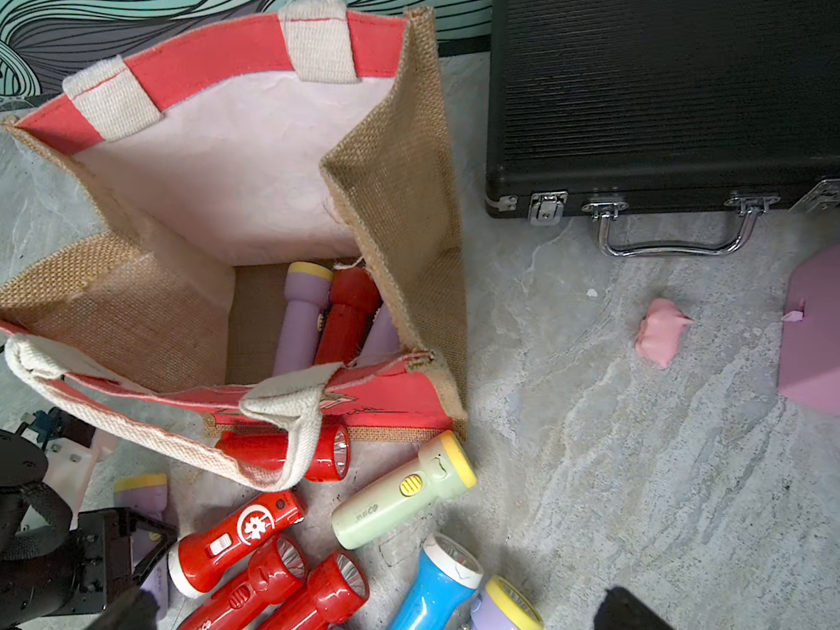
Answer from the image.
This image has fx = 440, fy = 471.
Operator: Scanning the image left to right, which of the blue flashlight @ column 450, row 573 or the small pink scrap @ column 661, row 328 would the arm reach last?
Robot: the small pink scrap
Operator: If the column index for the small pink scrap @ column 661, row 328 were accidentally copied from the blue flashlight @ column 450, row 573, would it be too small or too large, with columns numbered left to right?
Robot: too small
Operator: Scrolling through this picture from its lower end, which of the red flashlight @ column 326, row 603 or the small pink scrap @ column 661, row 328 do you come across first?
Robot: the red flashlight
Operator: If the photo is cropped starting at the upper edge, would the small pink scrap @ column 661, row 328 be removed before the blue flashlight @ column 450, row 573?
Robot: yes
